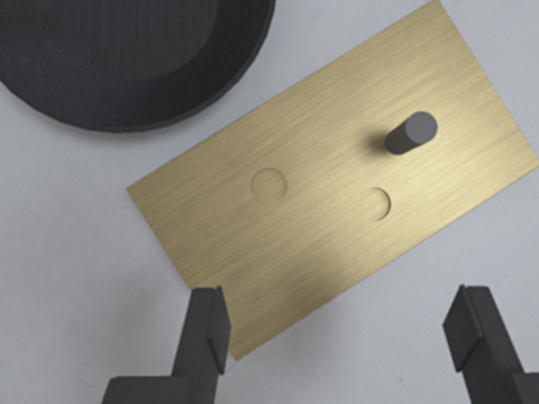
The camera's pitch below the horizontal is 86 degrees.
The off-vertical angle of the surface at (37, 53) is 51 degrees.
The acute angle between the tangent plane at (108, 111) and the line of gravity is 51 degrees.
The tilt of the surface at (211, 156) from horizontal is 0 degrees.
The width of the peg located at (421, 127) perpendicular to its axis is 1.4 centimeters.
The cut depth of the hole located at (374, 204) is 0.4 centimeters.
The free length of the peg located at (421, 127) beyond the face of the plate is 3.8 centimeters.
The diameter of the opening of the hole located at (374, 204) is 1.7 centimeters.
